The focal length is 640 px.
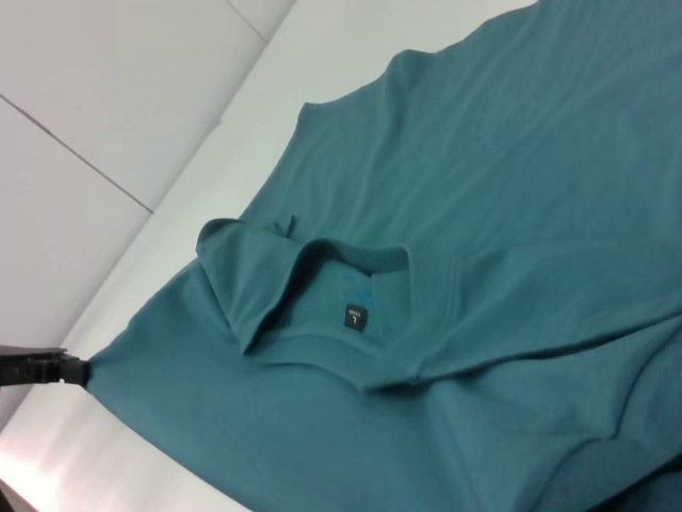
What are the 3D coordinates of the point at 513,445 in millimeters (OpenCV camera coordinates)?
(67, 76, 264)

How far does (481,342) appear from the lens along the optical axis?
0.31m

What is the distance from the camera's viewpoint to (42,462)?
0.67 meters

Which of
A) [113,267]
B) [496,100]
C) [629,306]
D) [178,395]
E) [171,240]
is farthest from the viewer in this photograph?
[113,267]

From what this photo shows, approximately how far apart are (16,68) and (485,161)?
0.75 metres

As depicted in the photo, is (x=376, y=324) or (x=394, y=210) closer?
(x=376, y=324)

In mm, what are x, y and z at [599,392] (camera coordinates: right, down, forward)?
(101, 53, 261)

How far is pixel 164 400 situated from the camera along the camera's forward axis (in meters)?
0.52

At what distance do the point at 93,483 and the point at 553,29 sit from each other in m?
0.51

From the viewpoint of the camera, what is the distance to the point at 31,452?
712mm

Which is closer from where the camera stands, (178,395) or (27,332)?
(178,395)

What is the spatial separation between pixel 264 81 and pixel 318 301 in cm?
62.5

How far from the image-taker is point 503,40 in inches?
19.42

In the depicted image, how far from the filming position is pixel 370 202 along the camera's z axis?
1.600 feet

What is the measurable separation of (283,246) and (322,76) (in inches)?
13.15

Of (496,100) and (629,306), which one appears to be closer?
(629,306)

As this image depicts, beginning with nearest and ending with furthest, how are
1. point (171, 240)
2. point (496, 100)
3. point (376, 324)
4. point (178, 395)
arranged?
1. point (376, 324)
2. point (496, 100)
3. point (178, 395)
4. point (171, 240)

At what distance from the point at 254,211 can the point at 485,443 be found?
421 millimetres

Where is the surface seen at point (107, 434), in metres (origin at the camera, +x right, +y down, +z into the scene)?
(-0.217, 0.159, 0.589)

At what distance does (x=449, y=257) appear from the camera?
0.36 m

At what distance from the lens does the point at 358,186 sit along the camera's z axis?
20.42 inches

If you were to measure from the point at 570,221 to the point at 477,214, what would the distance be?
0.06 meters

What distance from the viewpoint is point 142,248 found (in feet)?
3.01
